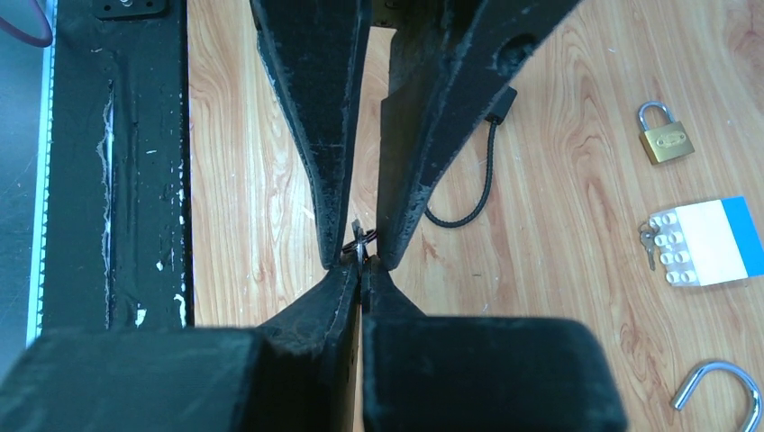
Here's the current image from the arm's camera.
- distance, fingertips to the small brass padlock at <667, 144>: 337mm
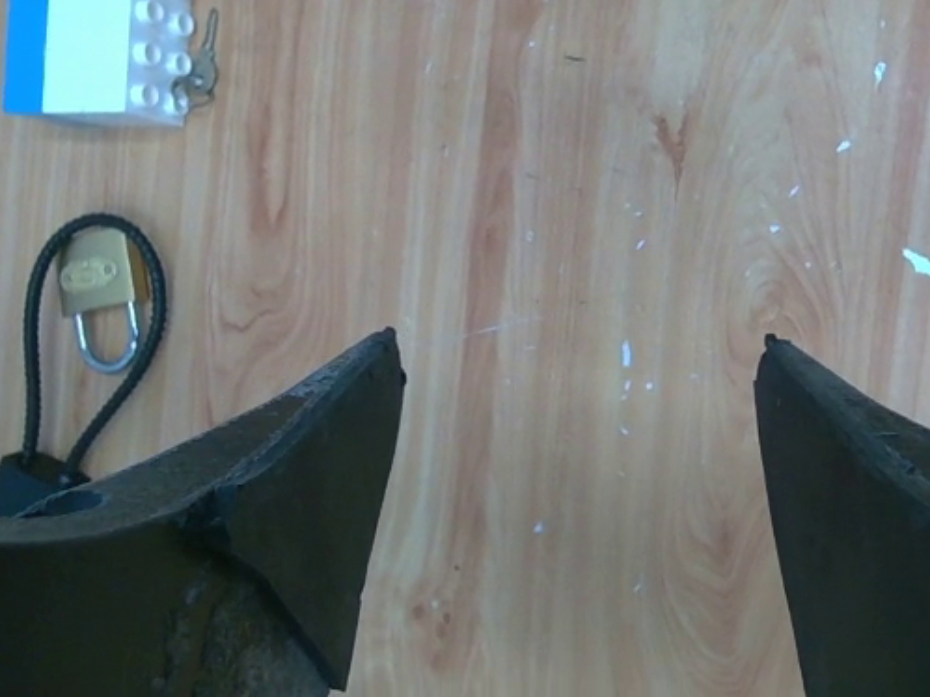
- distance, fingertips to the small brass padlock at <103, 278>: 259mm
